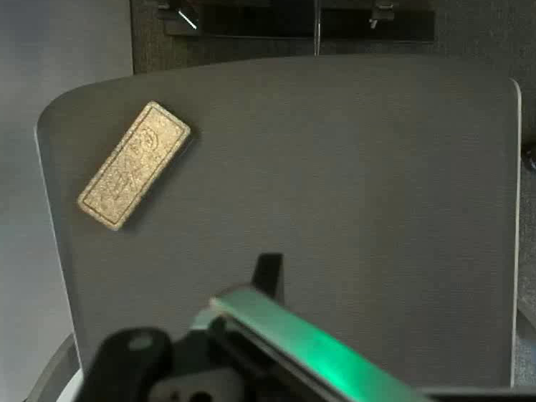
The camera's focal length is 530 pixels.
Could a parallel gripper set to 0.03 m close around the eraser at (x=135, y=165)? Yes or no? No.
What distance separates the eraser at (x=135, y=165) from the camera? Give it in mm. Maybe 509 mm.
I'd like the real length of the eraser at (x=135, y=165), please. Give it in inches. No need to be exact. Maybe 5 in.
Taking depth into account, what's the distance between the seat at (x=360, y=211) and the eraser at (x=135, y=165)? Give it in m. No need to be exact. About 0.23 m, straight-line.
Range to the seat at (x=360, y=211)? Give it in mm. Close to 530 mm.
